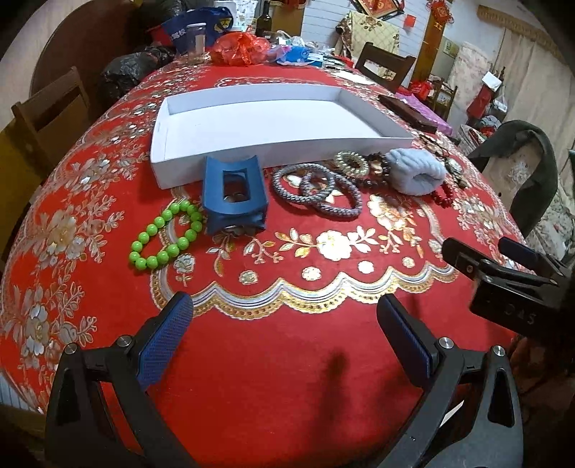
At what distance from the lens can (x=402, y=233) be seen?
0.626 feet

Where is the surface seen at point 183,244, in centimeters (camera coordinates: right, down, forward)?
(-7.4, 0.6, 15.1)

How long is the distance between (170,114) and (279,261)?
1.033ft

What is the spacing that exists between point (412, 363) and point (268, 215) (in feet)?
0.491

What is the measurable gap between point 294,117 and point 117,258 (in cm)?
29.9

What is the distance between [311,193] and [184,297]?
0.455 feet

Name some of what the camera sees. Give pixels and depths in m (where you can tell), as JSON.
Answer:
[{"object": "jar", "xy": [197, 41]}, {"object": "shallow white tray", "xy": [187, 167], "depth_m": 0.182}, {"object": "green bead bracelet", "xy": [164, 236]}, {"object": "pale blue fluffy scrunchie", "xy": [416, 172], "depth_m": 0.193}, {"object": "red bead bracelet", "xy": [443, 194]}]

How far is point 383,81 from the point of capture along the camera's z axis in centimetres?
70.1

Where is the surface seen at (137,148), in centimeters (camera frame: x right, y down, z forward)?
(-19.6, -11.7, 23.3)

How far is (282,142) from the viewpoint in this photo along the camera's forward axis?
0.197 metres

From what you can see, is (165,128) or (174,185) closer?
(174,185)

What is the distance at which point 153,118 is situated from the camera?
290 mm

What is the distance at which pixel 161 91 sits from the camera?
38.9cm

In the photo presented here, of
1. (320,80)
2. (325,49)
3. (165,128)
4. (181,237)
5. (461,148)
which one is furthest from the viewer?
(461,148)

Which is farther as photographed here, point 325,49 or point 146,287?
point 325,49

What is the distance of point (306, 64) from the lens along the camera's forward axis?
620mm

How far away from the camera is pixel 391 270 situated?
0.165 meters

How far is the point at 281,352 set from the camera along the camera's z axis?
4.79 inches
